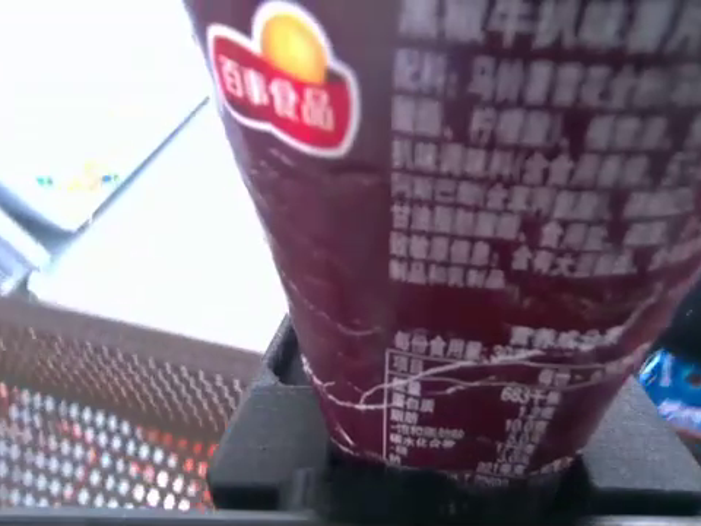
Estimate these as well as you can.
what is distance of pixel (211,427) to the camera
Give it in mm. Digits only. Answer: 296
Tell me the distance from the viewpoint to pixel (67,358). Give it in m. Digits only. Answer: 0.305
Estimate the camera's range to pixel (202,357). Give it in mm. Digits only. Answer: 261
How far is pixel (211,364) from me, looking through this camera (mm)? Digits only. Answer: 258
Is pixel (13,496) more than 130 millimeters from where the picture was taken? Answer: yes
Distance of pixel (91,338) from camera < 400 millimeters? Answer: yes
